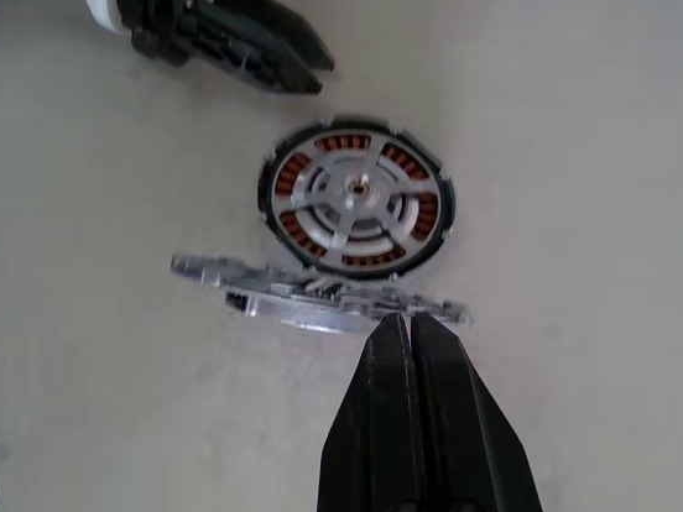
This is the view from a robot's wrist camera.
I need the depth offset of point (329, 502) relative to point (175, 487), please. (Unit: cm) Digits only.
-12.9

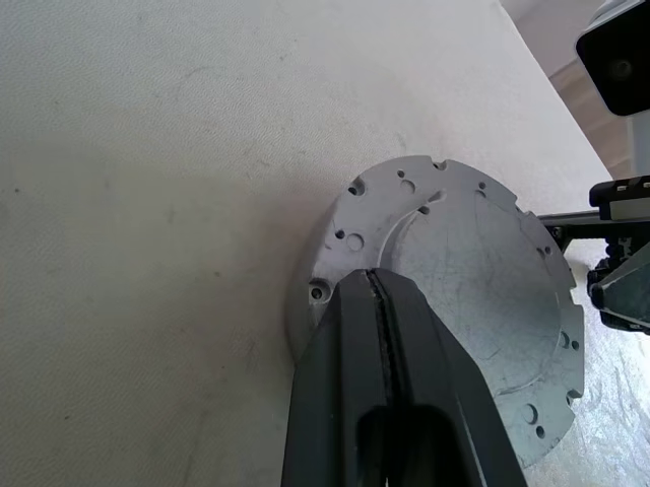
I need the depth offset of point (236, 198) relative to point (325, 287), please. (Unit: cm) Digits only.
3.1

